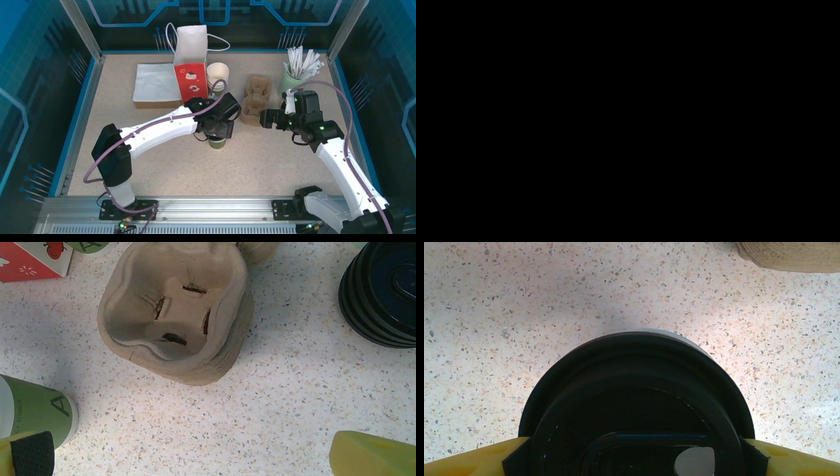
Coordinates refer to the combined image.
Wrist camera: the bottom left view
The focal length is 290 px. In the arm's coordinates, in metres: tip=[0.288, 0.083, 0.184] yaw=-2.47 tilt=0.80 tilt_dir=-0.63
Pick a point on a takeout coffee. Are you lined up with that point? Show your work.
Takeout coffee: at (27, 406)
Where the gripper would land if lowered vertically: (240, 435)
Gap right in the picture: about -0.163 m
Gap up in the picture: about 0.023 m
Picture right, in the arm's axes = (cos(yaw), sin(yaw)) = (cos(-2.47), sin(-2.47)) = (-0.783, -0.622)
Picture up, in the arm's axes = (-sin(yaw), cos(yaw)) = (0.622, -0.783)
Move = gap right * picture right + gap up * picture up = -0.163 * (-0.783, -0.622) + 0.023 * (0.622, -0.783) = (0.142, 0.083) m
New position = tip + move = (0.288, 0.083) + (0.142, 0.083) = (0.430, 0.166) m
Distance to move = sqrt(0.142^2 + 0.083^2) = 0.164 m
Lined up (within 0.02 m)? 0.164 >= 0.02, so no
